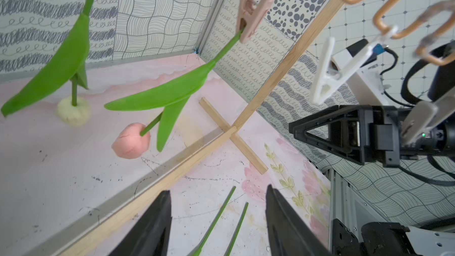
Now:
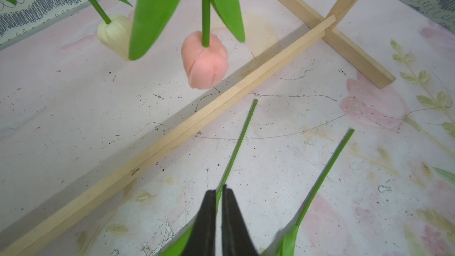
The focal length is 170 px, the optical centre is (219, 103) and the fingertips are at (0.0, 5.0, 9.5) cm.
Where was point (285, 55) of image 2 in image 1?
[208, 148]
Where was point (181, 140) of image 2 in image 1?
[119, 225]
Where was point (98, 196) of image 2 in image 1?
out of view
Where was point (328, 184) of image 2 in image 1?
[237, 251]
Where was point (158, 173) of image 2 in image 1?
out of view
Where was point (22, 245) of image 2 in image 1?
out of view
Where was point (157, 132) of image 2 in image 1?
[90, 218]
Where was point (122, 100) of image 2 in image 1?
[51, 182]
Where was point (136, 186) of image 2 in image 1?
out of view
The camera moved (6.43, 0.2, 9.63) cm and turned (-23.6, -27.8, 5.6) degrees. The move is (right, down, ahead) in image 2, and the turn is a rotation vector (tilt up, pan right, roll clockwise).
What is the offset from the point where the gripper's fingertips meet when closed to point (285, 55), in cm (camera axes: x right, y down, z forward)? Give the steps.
Match in image 1: (208, 148)
Lens distortion: small, but non-square pixels can throw off triangulation
Depth by eye ≈ 26.1 cm
Right of the camera ≈ 10.2 cm
Down from the camera ≈ -6.9 cm
From the fingertips = (right, down, depth) − fingertips = (10.2, -6.9, 26.1) − (0.0, 5.0, 9.5) = (10.2, -11.9, 16.6) cm
Between the fingers? no
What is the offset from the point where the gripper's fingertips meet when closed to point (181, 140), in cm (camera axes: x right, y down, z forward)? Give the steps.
Match in image 1: (119, 225)
Lens distortion: small
With the camera's turn undone = (119, 225) rotated by (23.6, 27.8, -5.6) degrees = (225, 134)
Shift in x = 225 − 181 = 44 px
Pixels from centre = 225 − 219 = 6 px
Depth = (focal length × move right − pixels from centre × move ahead) ÷ shift = (170 × 6.43 − 6 × 9.63) ÷ 44 = (1093.1 − 57.78) ÷ 44 = 1035.32 ÷ 44 = 23.5 cm
Right of the camera ≈ -5.2 cm
Down from the camera ≈ 4.8 cm
From the fingertips = (right, down, depth) − fingertips = (-5.2, 4.8, 23.5) − (0.0, 5.0, 9.5) = (-5.2, -0.2, 14.0) cm
Between the fingers? no
